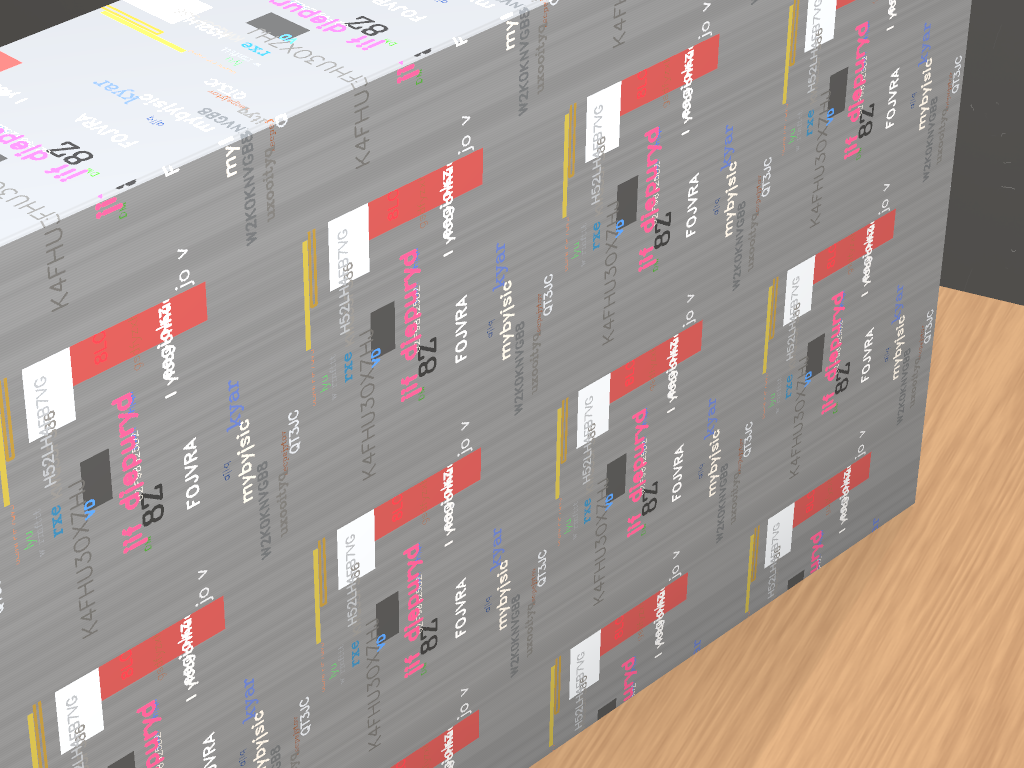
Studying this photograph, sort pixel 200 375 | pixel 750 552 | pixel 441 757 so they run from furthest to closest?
pixel 750 552
pixel 441 757
pixel 200 375

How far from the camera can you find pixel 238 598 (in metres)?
0.52

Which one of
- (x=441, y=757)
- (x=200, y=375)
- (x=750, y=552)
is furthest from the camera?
(x=750, y=552)

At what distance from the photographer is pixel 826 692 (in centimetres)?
64.1

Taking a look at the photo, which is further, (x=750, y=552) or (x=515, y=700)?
(x=750, y=552)

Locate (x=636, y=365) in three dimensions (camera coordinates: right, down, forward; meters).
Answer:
(0.026, -0.004, 0.585)

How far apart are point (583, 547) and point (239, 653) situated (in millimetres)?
100

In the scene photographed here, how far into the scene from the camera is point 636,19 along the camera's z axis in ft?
1.76

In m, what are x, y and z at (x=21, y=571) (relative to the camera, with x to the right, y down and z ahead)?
(-0.083, 0.032, 0.471)

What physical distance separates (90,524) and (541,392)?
117 mm

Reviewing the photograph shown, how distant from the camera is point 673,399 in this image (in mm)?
600

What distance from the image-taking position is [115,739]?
50.7cm

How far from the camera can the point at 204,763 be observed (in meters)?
0.53

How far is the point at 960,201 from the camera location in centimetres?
106.1

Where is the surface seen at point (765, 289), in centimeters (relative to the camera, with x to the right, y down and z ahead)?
(5.6, -2.1, 61.0)

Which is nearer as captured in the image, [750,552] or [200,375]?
[200,375]

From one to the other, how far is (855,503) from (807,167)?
0.361 feet

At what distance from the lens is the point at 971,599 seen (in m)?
0.67

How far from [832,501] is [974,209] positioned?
0.41m

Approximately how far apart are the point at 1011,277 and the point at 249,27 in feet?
2.02

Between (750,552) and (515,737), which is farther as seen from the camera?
(750,552)

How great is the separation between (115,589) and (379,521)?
67 mm

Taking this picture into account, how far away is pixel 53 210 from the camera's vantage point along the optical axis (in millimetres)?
446
